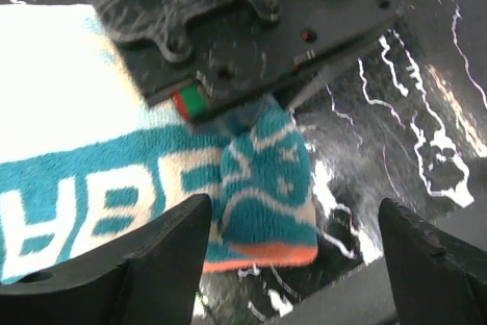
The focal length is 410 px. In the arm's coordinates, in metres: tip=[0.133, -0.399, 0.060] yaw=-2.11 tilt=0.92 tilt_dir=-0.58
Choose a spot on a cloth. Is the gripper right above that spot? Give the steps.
Cloth: pixel (73, 165)
Where the gripper would land: (293, 209)
Error right in the image ~ -0.097 m
Error up in the image ~ 0.016 m
Image right, in the arm's axes = (cos(yaw), sin(yaw)) = (cos(-2.11), sin(-2.11)) = (-0.513, -0.858)
Image up, in the arm's axes = (-sin(yaw), cos(yaw)) = (0.858, -0.513)
Move = error right * image right + error up * image up = -0.097 * (-0.513, -0.858) + 0.016 * (0.858, -0.513) = (0.063, 0.075) m
New position = tip + move = (0.133, -0.399) + (0.063, 0.075) = (0.196, -0.324) m
Distance to move = sqrt(0.063**2 + 0.075**2) = 0.098 m
Lined up (within 0.02 m)? 0.098 >= 0.02, so no
